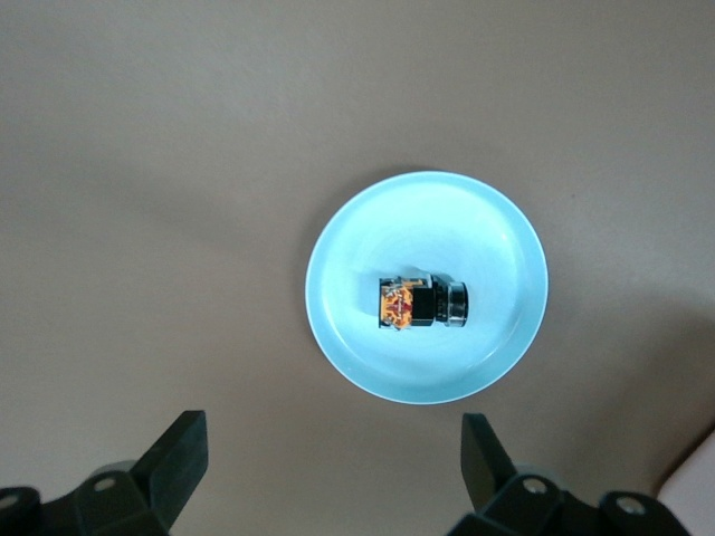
Does a 150 mm opening suffice to grasp the light blue plate at (432, 222) across its width?
Answer:
No.
